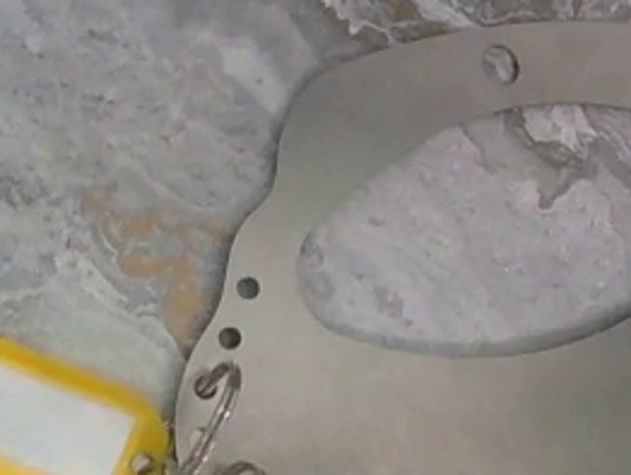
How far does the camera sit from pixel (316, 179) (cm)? 18.7
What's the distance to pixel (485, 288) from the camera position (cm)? 19.7
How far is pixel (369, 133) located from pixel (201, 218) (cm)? 3.9
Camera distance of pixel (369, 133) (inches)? 7.6
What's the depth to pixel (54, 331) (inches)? 6.6
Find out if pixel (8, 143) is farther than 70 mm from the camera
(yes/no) yes
